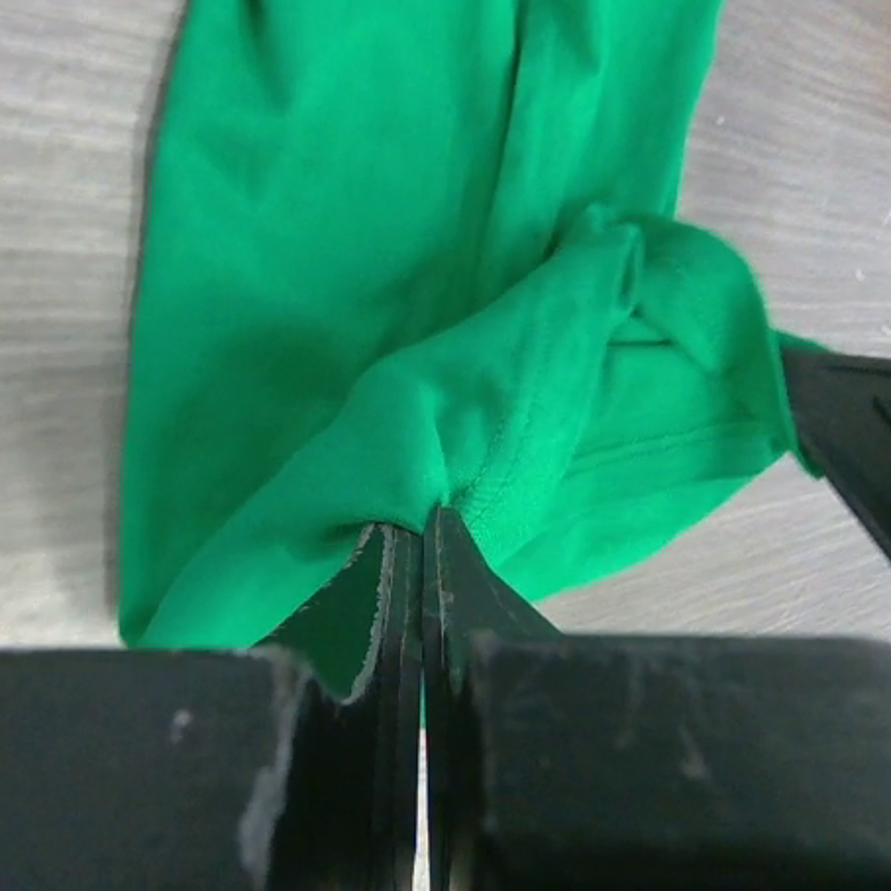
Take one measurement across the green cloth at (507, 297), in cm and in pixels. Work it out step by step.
Physical size ≈ 17.0 cm
Opposite edges: (140, 297), (758, 297)
Size in pixels = 758 - 140 = 618 px
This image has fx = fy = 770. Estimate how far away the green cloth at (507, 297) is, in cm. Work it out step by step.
Distance from the camera = focal length * physical size / size in pixels = 770 * 17.0 / 618 = 21.2 cm
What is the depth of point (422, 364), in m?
0.176
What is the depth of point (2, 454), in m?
0.177
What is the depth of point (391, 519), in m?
0.129
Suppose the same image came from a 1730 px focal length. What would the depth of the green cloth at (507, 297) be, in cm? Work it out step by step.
Distance from the camera = focal length * physical size / size in pixels = 1730 * 17.0 / 618 = 47.6 cm
